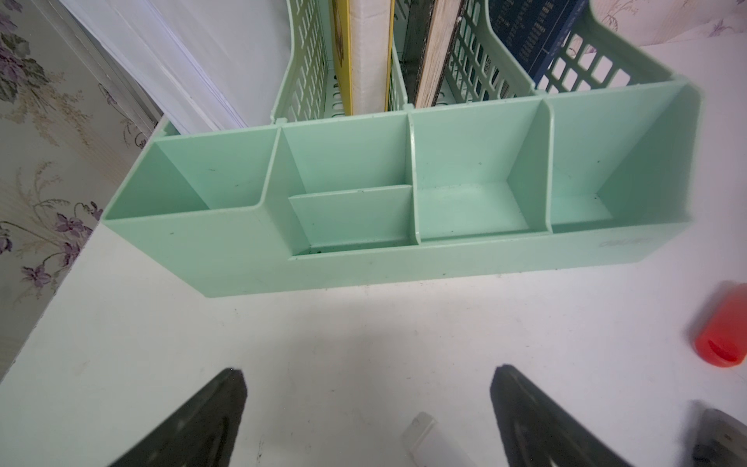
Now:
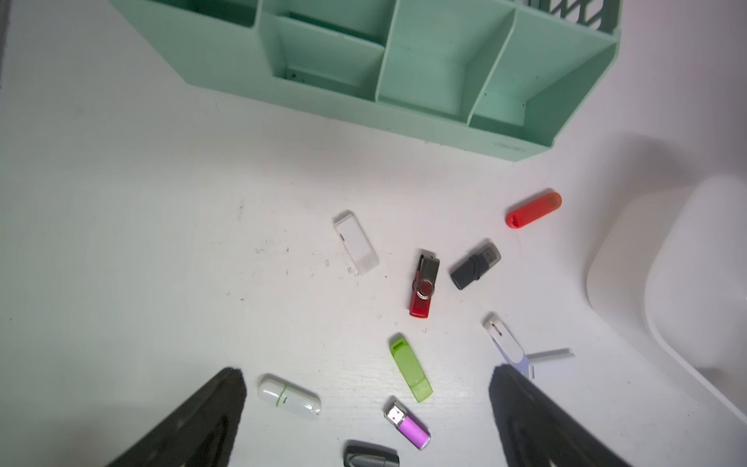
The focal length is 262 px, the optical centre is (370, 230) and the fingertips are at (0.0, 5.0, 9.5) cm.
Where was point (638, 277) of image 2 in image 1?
out of view
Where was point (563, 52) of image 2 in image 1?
[621, 120]
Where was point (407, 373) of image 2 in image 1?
out of view
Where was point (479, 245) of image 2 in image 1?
[691, 421]
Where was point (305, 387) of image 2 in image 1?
out of view
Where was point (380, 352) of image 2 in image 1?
out of view
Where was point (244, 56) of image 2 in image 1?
[256, 241]
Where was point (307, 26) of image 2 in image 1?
[321, 194]
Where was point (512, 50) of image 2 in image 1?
[559, 140]
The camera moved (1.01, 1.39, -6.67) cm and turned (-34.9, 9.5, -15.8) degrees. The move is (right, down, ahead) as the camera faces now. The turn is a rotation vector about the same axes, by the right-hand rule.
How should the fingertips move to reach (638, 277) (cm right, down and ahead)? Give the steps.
Match in image 1: out of view, so can't triangulate
Estimated depth ≈ 22.7 cm
Right of the camera ≈ 23.3 cm
Down from the camera ≈ 3.8 cm
From the fingertips = (right, down, depth) − fingertips = (23.3, 3.8, 22.7) − (0.0, 5.0, 9.5) = (23.3, -1.2, 13.2) cm
Is that point where the fingertips would close? no
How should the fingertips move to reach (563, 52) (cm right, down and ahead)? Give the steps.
Match in image 1: (621, 120)
Lens distortion: small
With the camera's turn undone = (621, 120) rotated by (34.9, -9.5, 15.8) degrees = (684, -3)
Parallax in x = 684 − 563 = 121 px
Pixels from centre = 684 − 370 = 314 px
Depth = (focal length × move right − pixels from centre × move ahead) / parallax = (262 × 1.01 − 314 × (-6.67)) / 121 = (264.62 − (-2094.38)) / 121 = 2359 / 121 = 19.5 cm
Right of the camera ≈ 14.4 cm
Down from the camera ≈ -12.4 cm
From the fingertips = (right, down, depth) − fingertips = (14.4, -12.4, 19.5) − (0.0, 5.0, 9.5) = (14.4, -17.4, 10.0) cm
Is that point where the fingertips would close? no
